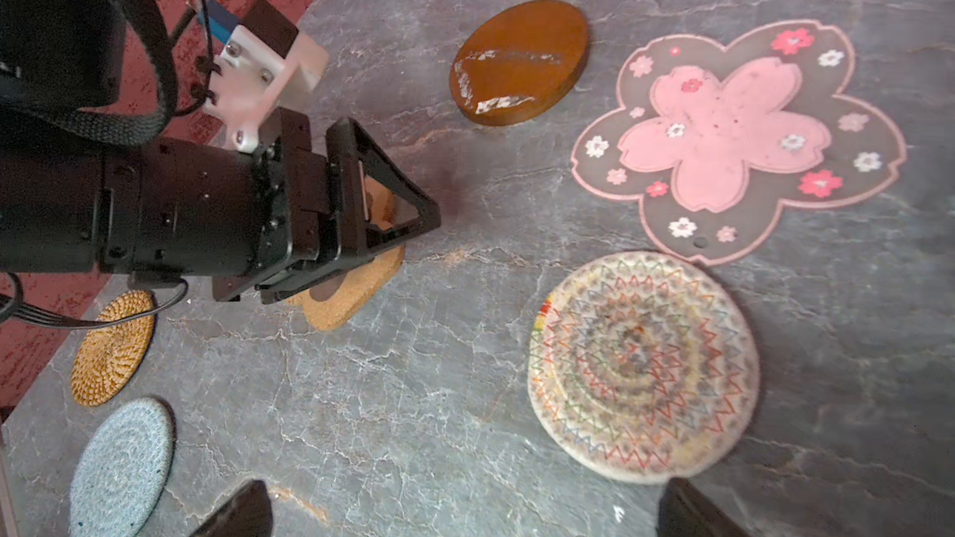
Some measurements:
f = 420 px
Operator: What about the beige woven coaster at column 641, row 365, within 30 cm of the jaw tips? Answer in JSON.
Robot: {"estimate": true}
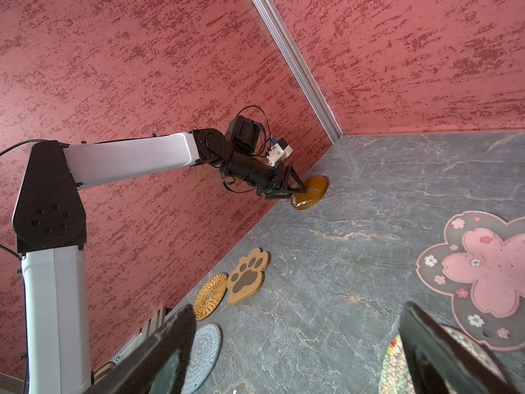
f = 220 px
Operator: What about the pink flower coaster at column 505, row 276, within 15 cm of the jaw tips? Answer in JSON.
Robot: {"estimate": false}
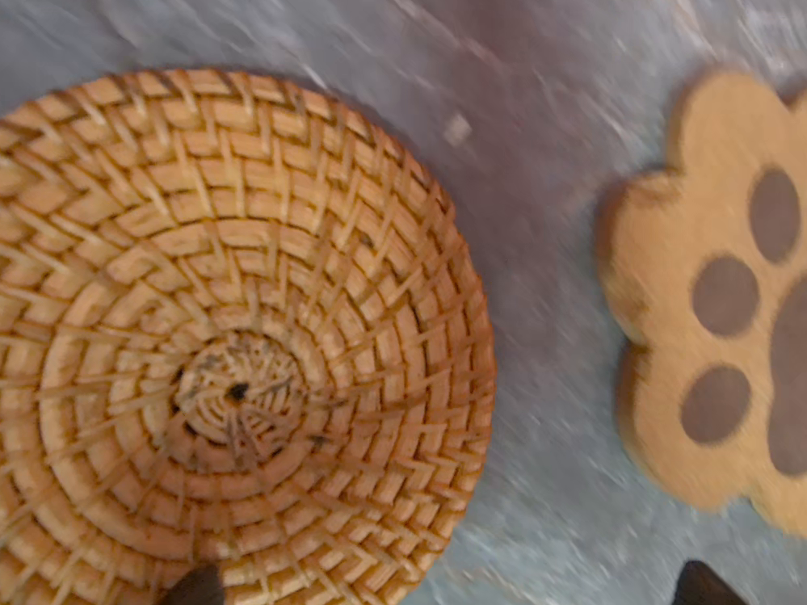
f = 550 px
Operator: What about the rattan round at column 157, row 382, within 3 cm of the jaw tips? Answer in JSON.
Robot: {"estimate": false}
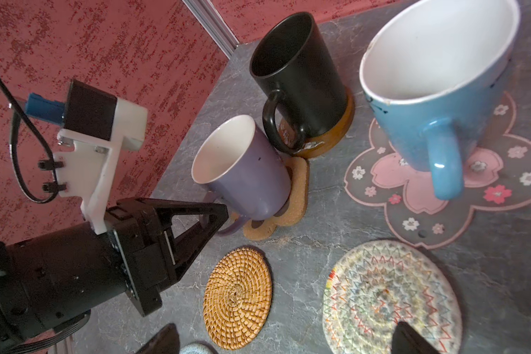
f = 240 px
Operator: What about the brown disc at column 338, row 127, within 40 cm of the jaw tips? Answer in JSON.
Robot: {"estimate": true}
